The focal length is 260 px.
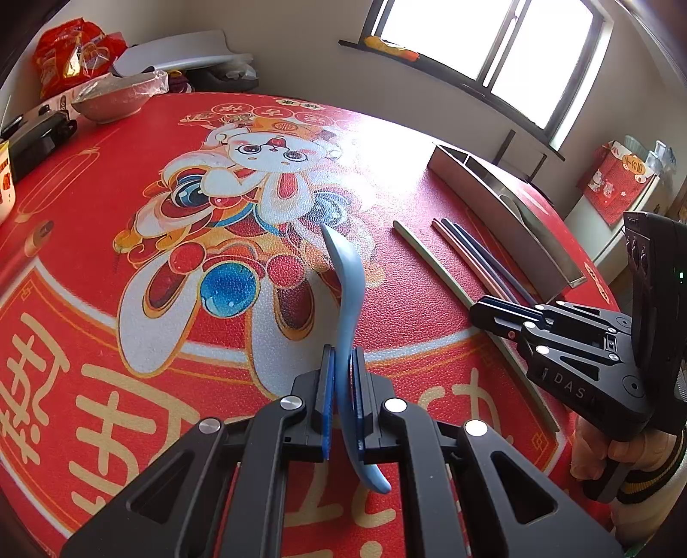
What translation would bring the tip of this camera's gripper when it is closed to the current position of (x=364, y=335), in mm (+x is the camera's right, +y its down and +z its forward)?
(13, -7, 17)

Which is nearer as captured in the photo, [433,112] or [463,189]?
[463,189]

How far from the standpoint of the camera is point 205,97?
15.09 inches

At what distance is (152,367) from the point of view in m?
0.100

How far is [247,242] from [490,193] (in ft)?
0.910

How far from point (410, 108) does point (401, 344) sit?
1.308 metres

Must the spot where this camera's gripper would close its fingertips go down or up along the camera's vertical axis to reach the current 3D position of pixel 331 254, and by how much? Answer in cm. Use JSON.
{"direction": "up", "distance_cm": 5.1}

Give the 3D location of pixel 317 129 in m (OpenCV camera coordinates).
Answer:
(-0.036, -0.233, 0.346)

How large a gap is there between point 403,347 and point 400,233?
0.109m

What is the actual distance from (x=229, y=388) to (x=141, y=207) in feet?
0.532

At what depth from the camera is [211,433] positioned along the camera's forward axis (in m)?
0.063

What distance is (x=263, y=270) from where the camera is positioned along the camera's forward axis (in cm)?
15.6

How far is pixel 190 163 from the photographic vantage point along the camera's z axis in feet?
0.697

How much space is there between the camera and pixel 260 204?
7.74 inches

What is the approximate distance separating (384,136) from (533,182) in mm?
1587

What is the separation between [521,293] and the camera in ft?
0.723

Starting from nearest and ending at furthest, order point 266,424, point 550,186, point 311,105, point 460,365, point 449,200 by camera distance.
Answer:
point 266,424, point 460,365, point 449,200, point 311,105, point 550,186

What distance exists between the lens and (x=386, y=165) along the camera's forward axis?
31.7 cm

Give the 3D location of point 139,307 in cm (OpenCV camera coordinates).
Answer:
(-11.2, 1.2, 11.5)

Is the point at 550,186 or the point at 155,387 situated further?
the point at 550,186

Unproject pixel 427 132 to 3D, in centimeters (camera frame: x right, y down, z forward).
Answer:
(44.1, -79.1, 114.9)

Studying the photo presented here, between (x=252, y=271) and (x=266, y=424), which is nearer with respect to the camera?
(x=266, y=424)

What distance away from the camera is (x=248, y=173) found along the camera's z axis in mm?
222

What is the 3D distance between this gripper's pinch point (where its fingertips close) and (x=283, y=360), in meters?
0.029

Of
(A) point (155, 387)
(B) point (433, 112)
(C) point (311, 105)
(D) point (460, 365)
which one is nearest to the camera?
(A) point (155, 387)

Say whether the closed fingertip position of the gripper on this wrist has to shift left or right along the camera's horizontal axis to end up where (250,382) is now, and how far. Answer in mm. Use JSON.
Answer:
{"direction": "left", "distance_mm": 42}

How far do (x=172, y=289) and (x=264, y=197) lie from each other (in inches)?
4.35
